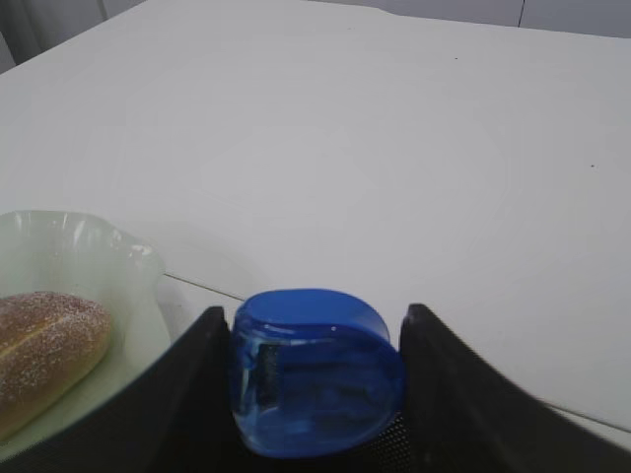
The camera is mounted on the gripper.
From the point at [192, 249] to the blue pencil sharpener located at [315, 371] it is 0.293 meters.
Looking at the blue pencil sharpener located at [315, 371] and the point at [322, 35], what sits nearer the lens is the blue pencil sharpener located at [315, 371].
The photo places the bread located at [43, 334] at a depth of 0.261 meters.
